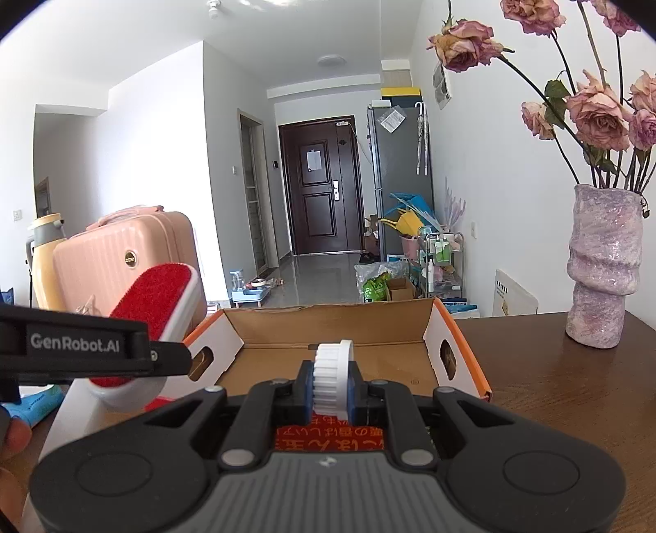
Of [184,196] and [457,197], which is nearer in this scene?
[457,197]

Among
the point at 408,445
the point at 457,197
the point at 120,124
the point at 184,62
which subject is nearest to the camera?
the point at 408,445

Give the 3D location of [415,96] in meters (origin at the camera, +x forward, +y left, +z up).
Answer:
(2.448, -0.857, 1.966)

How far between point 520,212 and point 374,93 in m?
3.884

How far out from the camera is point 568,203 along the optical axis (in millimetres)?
653

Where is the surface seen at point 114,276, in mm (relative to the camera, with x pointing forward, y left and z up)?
(414, 353, 33)

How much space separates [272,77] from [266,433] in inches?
178.24

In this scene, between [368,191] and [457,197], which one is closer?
[457,197]

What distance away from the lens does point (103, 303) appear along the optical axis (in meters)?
0.436

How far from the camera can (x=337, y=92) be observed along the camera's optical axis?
3.860 metres

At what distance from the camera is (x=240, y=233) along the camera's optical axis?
3155 millimetres

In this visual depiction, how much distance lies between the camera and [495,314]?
4.243 feet

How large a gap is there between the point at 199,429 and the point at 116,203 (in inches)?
141.50

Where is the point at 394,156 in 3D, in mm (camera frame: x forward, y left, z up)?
(2638, -625, 1333)

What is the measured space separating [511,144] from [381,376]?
1.138m

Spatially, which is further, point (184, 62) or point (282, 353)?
point (184, 62)

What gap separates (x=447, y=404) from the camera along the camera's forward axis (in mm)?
77

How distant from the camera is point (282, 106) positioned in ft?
13.283

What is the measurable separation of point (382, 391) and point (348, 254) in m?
4.557

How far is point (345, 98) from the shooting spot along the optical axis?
388.4cm

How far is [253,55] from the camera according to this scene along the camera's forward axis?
2.586m

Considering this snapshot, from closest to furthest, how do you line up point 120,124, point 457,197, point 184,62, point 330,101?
point 457,197, point 184,62, point 120,124, point 330,101

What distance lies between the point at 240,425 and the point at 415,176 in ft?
9.782
